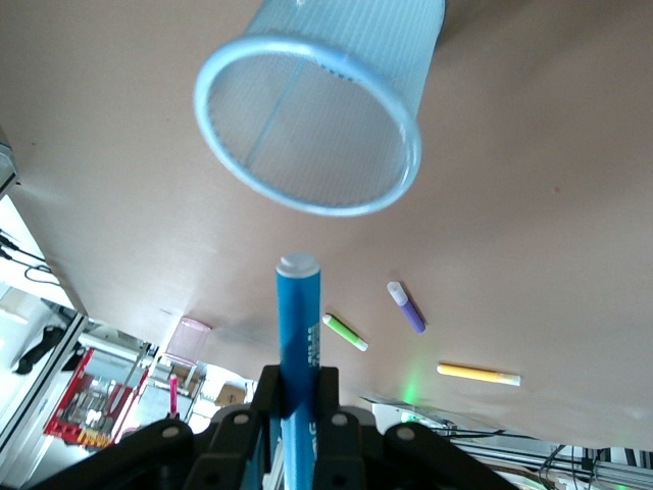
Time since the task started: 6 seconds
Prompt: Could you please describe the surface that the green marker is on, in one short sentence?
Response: It is on a plain, smooth, brownish-beige surface.

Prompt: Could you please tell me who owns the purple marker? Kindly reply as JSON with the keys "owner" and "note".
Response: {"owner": null, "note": "Sorry, the photo does not show who owns the purple marker."}

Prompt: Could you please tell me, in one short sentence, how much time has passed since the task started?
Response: 6 seconds have passed since the task started.

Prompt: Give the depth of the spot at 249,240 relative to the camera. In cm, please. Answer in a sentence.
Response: The depth is 47.7 cm.

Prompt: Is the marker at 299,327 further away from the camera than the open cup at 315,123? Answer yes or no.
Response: no

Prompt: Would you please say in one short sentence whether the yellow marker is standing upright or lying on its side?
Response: The yellow marker is lying on its side.

